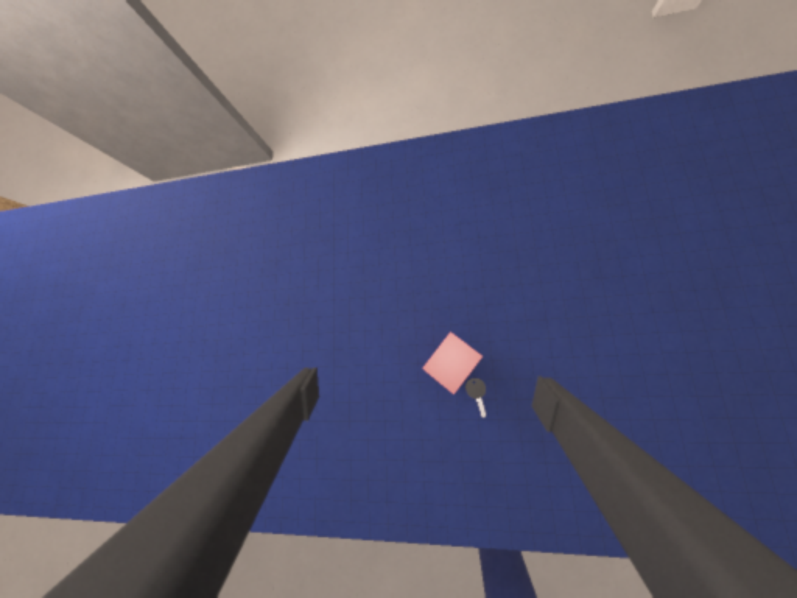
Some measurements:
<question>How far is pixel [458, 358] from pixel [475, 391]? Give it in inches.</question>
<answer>3.5 inches</answer>
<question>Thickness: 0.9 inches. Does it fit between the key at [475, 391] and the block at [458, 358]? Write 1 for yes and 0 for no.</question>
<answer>0</answer>
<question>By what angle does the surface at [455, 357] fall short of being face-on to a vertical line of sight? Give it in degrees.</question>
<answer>0 degrees</answer>
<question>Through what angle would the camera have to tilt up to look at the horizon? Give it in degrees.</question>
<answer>75 degrees</answer>
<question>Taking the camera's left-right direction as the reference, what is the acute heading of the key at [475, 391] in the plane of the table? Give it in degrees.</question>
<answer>86 degrees</answer>
